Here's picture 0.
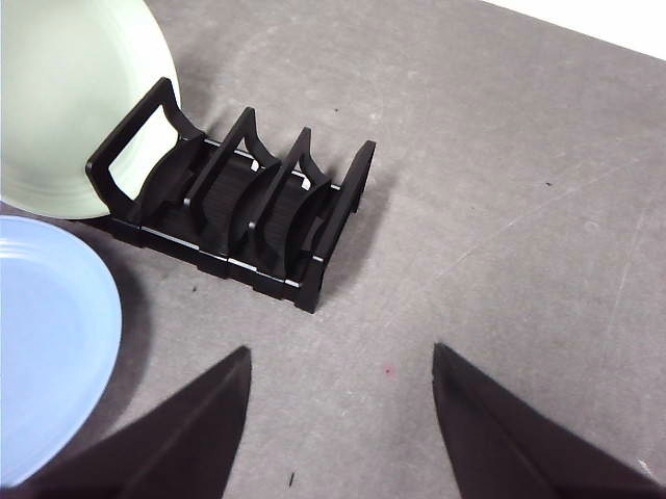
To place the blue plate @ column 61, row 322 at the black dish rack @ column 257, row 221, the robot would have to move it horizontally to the right in the image.
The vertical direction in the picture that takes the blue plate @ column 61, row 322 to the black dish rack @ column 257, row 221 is up.
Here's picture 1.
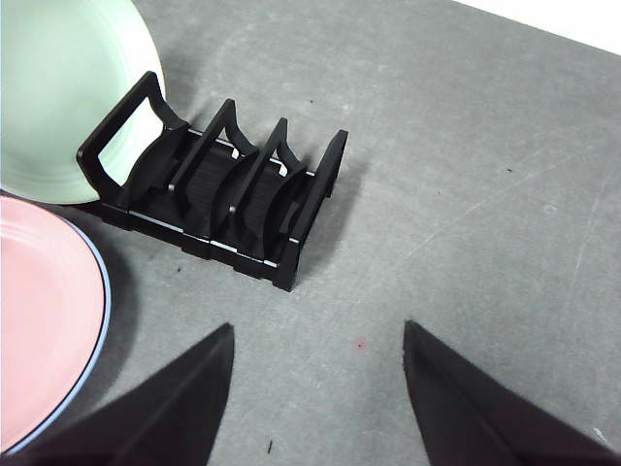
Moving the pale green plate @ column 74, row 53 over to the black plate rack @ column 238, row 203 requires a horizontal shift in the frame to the right.
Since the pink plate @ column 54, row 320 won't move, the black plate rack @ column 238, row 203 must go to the left in the image to meet it.
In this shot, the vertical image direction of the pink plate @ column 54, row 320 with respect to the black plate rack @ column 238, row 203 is down.
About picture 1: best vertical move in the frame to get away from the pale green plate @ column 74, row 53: down
